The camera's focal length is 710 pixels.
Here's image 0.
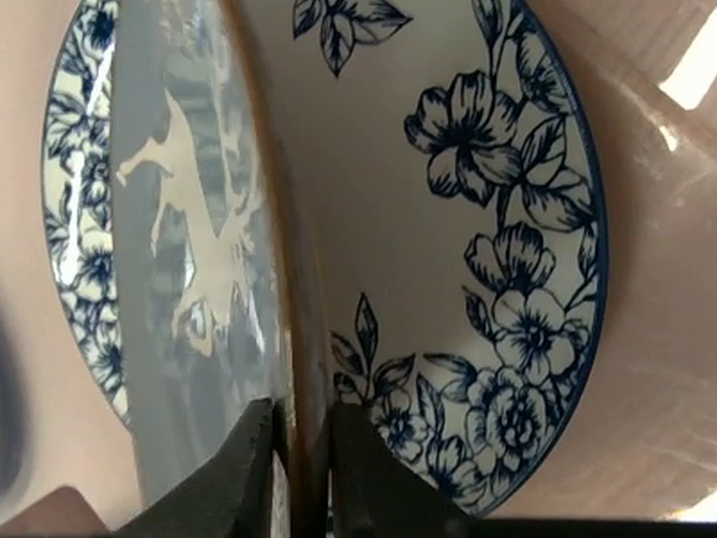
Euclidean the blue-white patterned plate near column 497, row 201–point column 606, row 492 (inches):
3.7
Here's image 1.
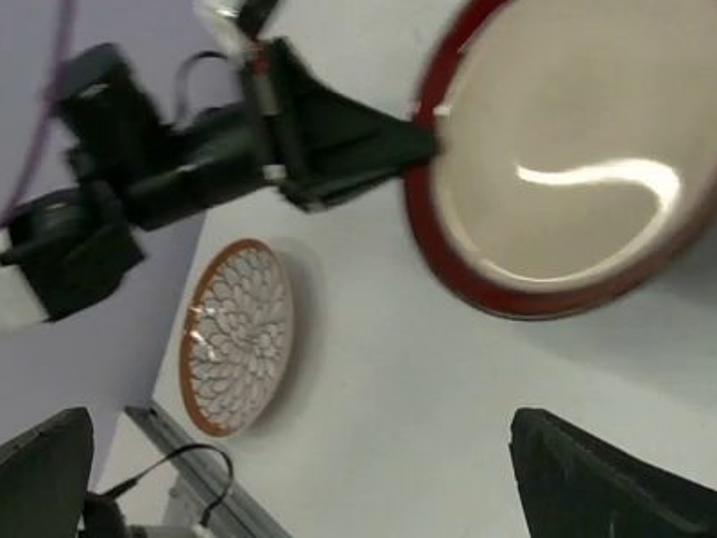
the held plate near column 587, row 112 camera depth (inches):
14.2
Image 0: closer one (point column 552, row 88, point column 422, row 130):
point column 552, row 88
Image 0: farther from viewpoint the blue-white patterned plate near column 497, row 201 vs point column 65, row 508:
point column 65, row 508
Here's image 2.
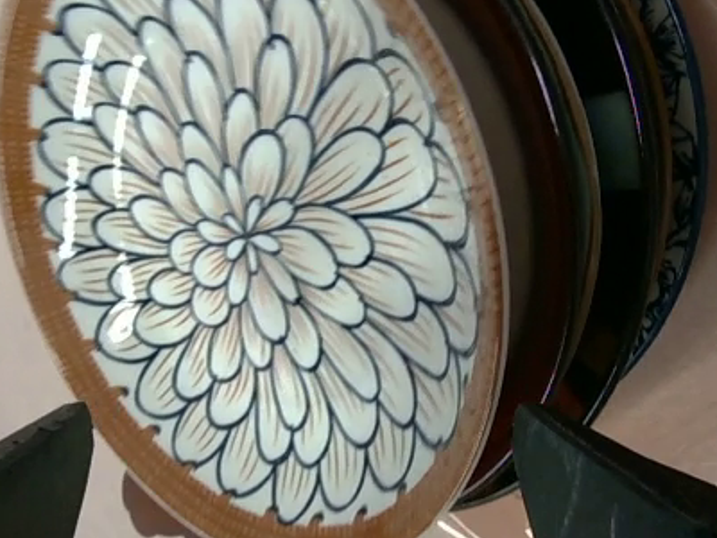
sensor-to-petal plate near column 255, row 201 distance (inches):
8.4
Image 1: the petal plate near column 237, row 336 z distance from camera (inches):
28.9
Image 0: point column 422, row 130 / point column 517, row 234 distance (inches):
1.6
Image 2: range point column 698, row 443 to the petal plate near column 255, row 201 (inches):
6.5
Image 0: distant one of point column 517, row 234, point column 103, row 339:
point column 103, row 339
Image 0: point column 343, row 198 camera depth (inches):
8.7
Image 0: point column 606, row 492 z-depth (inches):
8.2
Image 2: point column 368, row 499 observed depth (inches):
8.1
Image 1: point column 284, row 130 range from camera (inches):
16.6
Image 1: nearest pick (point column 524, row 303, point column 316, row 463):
point column 524, row 303
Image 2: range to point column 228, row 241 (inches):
8.9
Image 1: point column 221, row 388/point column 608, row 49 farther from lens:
point column 221, row 388
